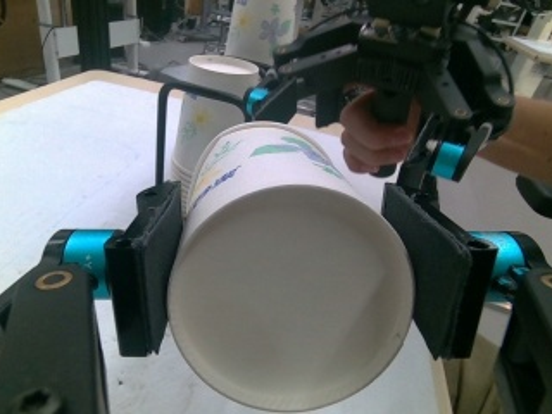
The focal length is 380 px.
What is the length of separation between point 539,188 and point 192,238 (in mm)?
425

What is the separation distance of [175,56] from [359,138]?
127.69 inches

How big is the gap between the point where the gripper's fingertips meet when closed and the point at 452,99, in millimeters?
122

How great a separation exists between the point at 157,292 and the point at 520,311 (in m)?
0.069

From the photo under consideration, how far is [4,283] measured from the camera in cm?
23.8

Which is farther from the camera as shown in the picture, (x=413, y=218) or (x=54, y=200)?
(x=54, y=200)

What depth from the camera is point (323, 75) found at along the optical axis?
214 mm

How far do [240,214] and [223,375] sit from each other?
0.122 ft

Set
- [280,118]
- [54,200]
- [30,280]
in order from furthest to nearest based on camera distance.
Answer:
[54,200], [280,118], [30,280]

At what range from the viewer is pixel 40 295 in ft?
0.198

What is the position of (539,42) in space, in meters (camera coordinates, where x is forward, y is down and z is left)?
(3.058, -1.286, -2.044)

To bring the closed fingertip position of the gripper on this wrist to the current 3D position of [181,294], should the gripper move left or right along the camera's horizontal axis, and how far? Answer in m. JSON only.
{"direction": "left", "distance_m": 0.021}

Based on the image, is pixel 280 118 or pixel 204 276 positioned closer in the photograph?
pixel 204 276

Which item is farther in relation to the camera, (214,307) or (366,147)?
(366,147)

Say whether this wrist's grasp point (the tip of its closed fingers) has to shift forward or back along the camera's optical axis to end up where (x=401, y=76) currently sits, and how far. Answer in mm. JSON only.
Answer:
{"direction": "forward", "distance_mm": 100}

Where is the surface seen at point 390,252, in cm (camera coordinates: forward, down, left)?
(8.0, 1.0, -2.4)

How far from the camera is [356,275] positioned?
0.267 ft

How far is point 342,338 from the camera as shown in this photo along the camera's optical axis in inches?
3.33

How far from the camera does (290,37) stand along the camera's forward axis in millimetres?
348

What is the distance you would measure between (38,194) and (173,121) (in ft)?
0.754

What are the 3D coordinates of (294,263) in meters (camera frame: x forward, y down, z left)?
(0.080, 0.012, -0.004)

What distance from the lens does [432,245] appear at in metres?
0.084

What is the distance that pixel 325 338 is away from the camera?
0.084m

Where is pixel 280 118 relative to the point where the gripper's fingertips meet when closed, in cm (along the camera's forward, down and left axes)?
(9.5, -5.7, -0.1)

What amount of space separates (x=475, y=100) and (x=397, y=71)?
44mm

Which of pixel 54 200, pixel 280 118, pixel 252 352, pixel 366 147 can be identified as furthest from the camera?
pixel 54 200

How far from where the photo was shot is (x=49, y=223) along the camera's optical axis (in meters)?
0.296
